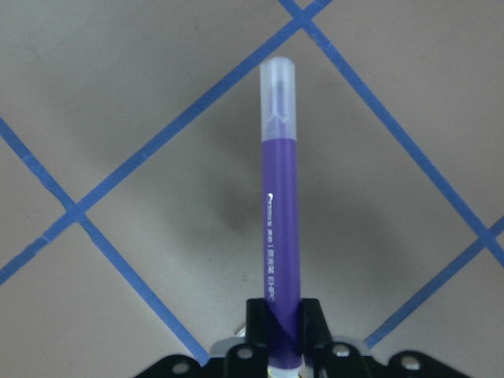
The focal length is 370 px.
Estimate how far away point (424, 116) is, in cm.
30.2
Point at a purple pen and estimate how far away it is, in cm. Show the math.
Pixel: (282, 290)
Edges: (264, 217), (298, 217)
Apparent span = 298 - 264 = 34 px
True span ~ 1.4 cm
Depth = focal length * true span / apparent span = 370 * 1.4 / 34 = 15.2 cm
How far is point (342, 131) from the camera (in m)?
0.300
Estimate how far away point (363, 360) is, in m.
0.107
